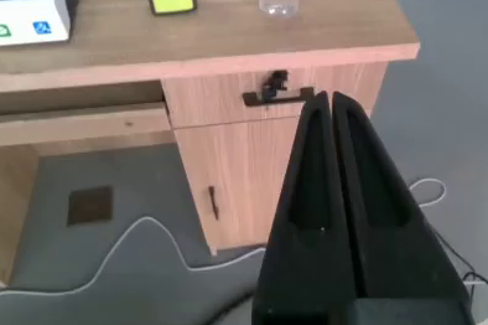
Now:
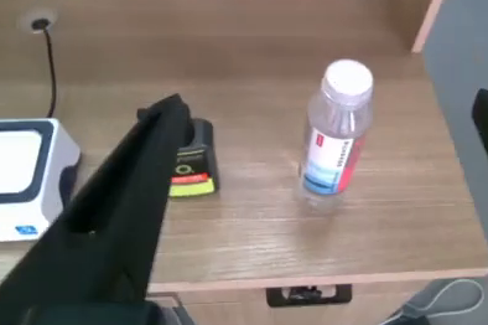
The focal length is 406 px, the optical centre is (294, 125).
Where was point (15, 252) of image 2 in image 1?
[33, 53]
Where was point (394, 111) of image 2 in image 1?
out of view
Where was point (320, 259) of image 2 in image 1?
[283, 46]
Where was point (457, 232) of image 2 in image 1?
[391, 26]
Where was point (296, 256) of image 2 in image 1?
[264, 45]
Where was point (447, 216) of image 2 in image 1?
[382, 18]
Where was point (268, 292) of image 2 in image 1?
[244, 96]
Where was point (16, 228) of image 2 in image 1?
[34, 25]
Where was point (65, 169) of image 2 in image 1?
out of view
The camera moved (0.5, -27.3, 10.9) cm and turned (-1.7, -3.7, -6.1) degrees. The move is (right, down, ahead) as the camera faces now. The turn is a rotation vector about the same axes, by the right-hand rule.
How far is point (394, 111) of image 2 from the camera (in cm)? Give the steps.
In image 1: out of view, so can't triangulate
Depth: about 57.6 cm
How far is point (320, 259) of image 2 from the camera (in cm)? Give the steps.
In image 1: (283, 46)
Lens distortion: small
Corrected for the turn = (283, 46) rotated by (1.7, 3.7, 6.1) degrees = (318, 34)
Disparity in y = 34 - 259 = -225 px
Pixels from centre = 34 - 125 = -91 px
Depth = (focal length * move down - pixels from centre * move ahead) / disparity = (406 * (-27.3) - (-91) * 10.9) / (-225) = (-11083.8 - (-991.9)) / (-225) = -10091.9 / (-225) = 44.9 cm
